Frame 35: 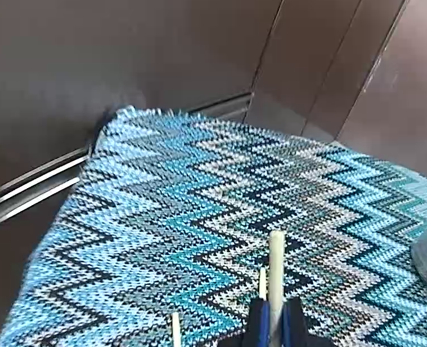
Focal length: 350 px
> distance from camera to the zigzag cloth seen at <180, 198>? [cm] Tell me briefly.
I'd estimate 33.8 cm.
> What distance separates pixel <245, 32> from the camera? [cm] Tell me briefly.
Estimated at 50.0 cm.
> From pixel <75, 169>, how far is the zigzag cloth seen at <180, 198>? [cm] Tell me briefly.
approx 16.9 cm
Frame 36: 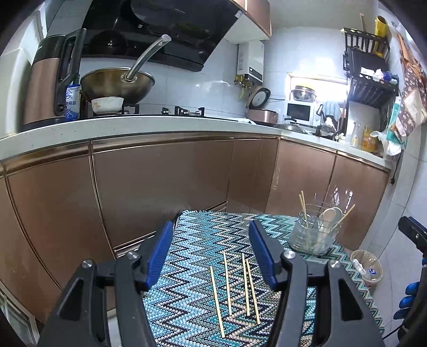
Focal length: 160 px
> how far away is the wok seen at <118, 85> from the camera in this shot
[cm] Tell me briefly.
Depth: 42.3 cm.
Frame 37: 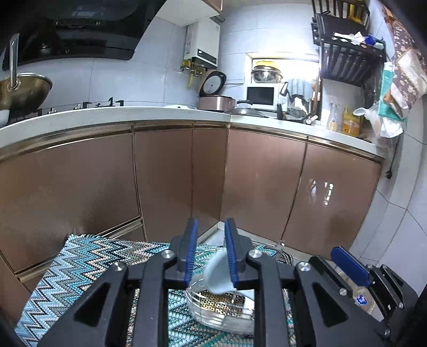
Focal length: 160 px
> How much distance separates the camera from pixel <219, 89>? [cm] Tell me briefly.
About 137.7 cm.
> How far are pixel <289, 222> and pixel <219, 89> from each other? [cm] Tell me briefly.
~127.3 cm
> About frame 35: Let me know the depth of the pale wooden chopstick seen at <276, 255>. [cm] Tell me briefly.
About 12.6 cm.
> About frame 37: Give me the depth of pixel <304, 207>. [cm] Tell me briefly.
It's about 77.4 cm away.
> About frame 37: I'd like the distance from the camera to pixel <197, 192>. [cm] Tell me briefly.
The depth is 82.7 cm.
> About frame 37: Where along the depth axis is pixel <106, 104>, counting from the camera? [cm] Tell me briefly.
About 77.2 cm from the camera.
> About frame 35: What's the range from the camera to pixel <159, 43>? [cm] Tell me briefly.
It's about 40.3 cm away.
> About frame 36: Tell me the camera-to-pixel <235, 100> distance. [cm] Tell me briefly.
I'd estimate 148.9 cm.
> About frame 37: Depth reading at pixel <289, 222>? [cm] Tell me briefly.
84.4 cm.
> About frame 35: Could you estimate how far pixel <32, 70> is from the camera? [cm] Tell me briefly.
Estimated at 30.2 cm.
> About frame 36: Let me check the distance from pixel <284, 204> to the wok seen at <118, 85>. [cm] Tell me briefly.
About 129.2 cm, straight-line.
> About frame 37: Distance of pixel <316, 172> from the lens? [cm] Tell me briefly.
Approximately 69.7 cm.
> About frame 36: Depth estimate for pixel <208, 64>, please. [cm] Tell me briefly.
112.0 cm.
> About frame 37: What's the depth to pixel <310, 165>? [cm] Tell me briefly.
Looks like 70.7 cm.
